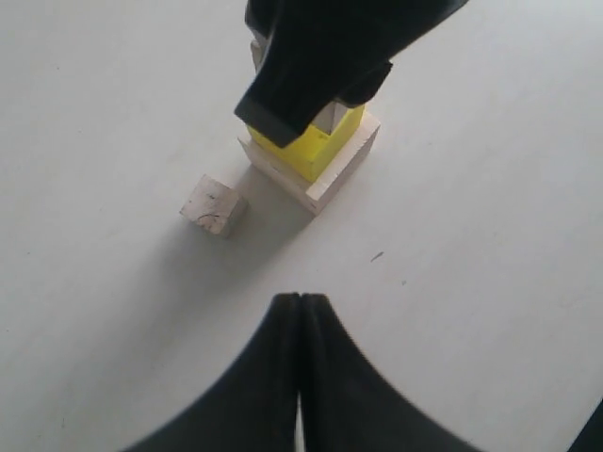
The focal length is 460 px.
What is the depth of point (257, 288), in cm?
41.4
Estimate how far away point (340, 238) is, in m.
0.418
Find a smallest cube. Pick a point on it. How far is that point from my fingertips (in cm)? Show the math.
Where the fingertips would meet: at (306, 328), depth ≈ 12.0 cm
Smallest cube: at (214, 206), depth ≈ 38.8 cm
Ahead = object depth - fingertip depth = 38.8 - 12.0 = 26.8 cm
Right of the fingertips ≈ -7.3 cm
Down from the fingertips ≈ -3.0 cm
Distance = √(ahead² + right² + down²) = √(26.8² + (-7.3)² + (-3.0)²) = 27.9 cm
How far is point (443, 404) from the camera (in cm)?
39.1
